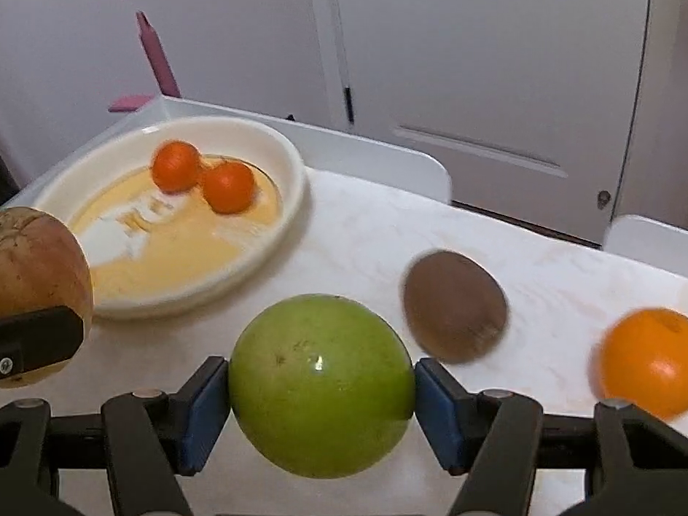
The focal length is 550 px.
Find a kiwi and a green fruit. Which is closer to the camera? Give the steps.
Kiwi: pixel (454, 306), depth ≈ 25.6 cm
Green fruit: pixel (320, 375), depth ≈ 11.7 cm
Compare the depths: 11.7 < 25.6
Closer: green fruit
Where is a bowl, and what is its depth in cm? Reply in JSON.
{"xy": [158, 253], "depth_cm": 35.3}
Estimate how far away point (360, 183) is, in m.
0.380
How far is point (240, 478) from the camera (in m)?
0.234
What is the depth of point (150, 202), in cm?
39.7
